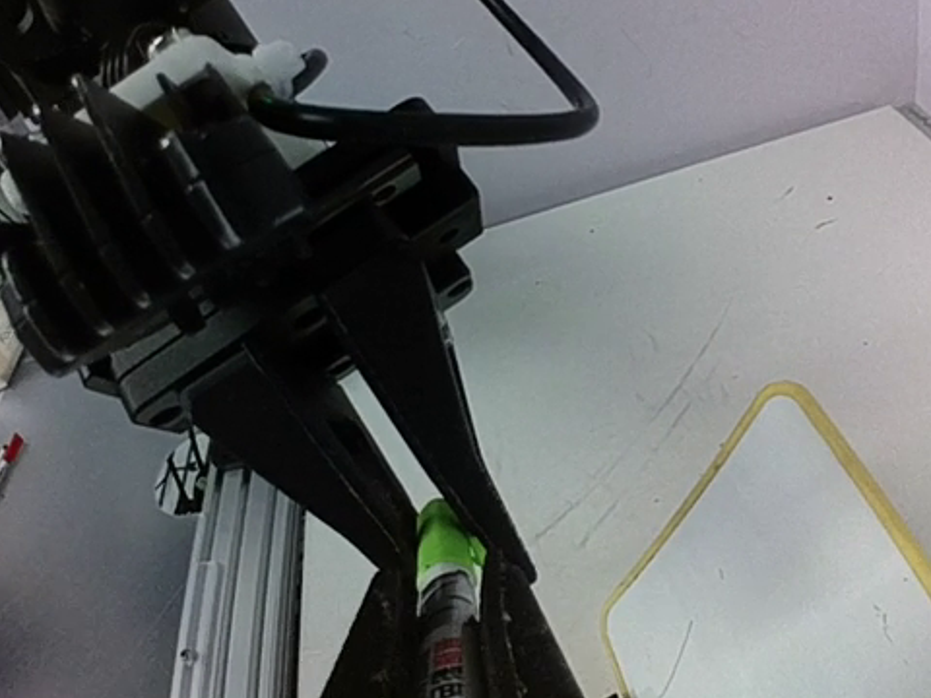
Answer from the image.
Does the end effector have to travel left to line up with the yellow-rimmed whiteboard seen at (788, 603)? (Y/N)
N
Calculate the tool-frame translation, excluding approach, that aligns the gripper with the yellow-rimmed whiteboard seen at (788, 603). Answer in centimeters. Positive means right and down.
[14, 14]
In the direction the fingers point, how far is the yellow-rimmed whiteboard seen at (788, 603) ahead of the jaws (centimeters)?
8
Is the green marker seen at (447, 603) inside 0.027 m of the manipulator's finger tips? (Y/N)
Y
